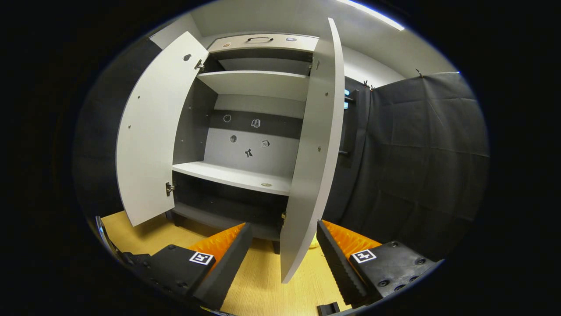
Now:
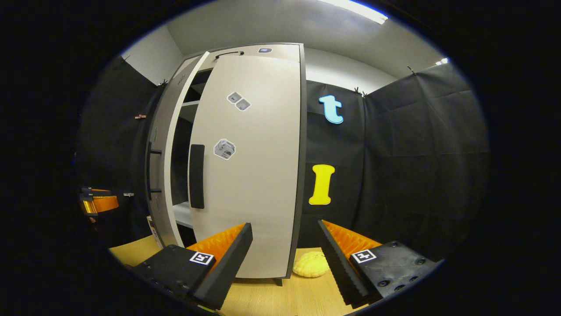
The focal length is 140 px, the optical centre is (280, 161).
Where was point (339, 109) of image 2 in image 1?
[347, 97]
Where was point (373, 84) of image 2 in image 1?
[380, 79]
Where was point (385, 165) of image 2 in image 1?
[382, 152]
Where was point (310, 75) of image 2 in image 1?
hidden
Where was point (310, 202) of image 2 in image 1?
hidden
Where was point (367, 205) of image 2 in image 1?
[363, 187]
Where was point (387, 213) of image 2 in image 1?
[380, 197]
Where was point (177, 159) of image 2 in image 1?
[197, 121]
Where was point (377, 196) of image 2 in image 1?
[372, 180]
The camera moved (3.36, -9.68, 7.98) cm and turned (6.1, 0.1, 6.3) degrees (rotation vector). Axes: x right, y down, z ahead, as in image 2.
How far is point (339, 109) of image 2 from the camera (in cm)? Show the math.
In image 1: (347, 97)
Lens distortion: too large to triangulate
Depth by eye ~ 92.9 cm
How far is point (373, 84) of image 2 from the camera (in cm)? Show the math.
In image 1: (380, 79)
Lens distortion: too large to triangulate
Depth by eye ~ 107.3 cm
